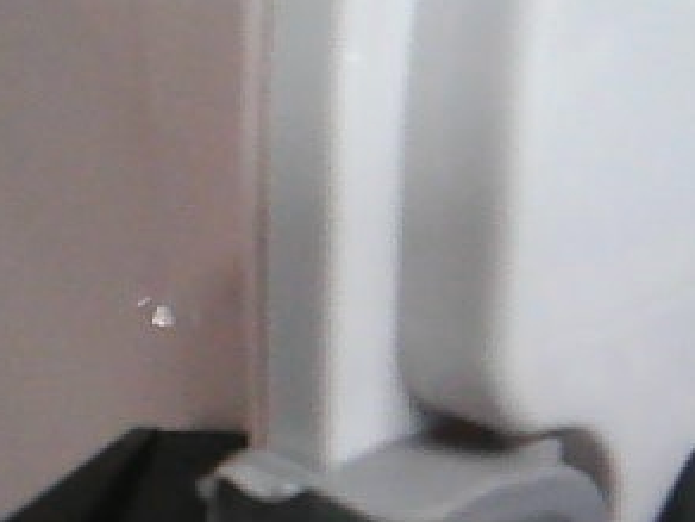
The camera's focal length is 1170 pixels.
1. What's the depth to the spot at pixel (55, 516)?
A: 143 millimeters B: 94 millimeters
B
2. Work out whether the spot at pixel (5, 337) or the spot at pixel (396, 334) is the more distant one.
A: the spot at pixel (396, 334) B: the spot at pixel (5, 337)
B
3. From the spot at pixel (396, 334), how far is the spot at pixel (265, 413)?
12 millimeters
